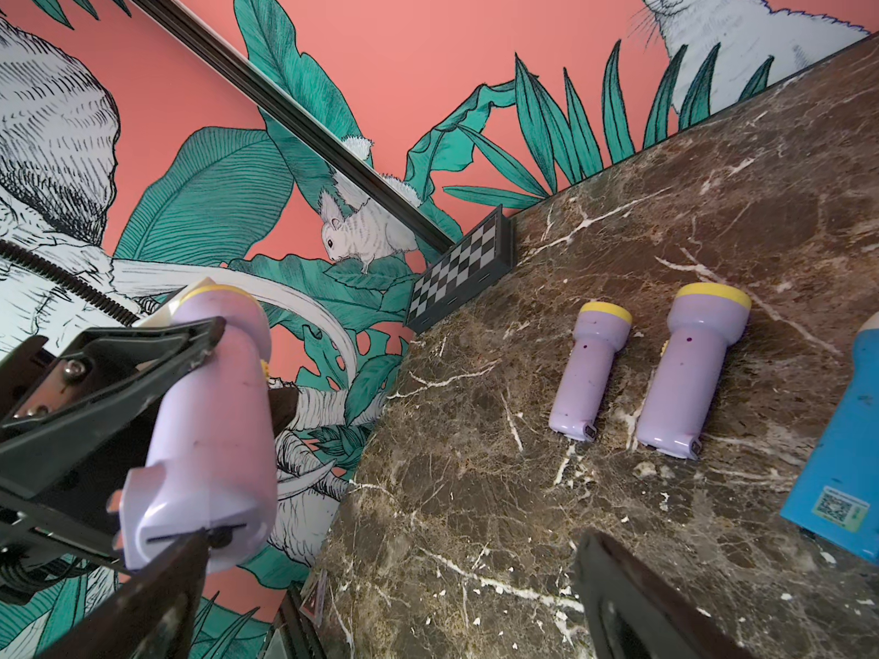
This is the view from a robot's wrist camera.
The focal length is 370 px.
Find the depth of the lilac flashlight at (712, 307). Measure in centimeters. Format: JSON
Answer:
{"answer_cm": 26.9}
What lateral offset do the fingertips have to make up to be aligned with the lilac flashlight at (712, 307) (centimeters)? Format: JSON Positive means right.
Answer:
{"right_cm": 23.3}
